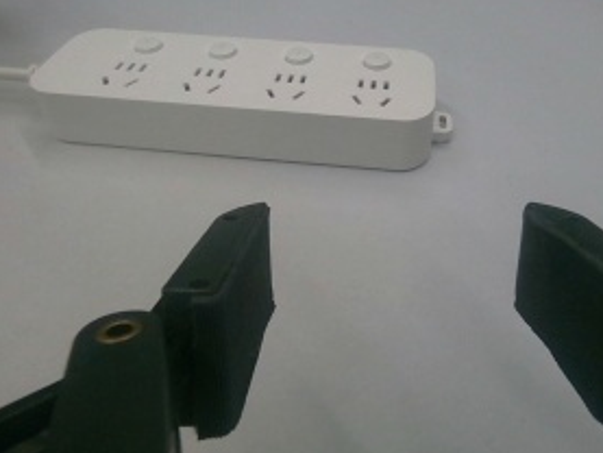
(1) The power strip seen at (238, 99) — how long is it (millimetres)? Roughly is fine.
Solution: 199 millimetres
